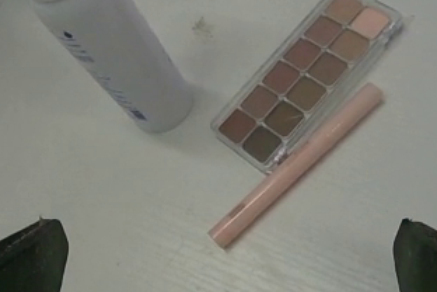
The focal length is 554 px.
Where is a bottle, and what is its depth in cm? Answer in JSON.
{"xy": [105, 31], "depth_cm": 27.4}
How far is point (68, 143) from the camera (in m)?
0.379
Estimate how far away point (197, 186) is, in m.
0.338
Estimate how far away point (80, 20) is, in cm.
26.1
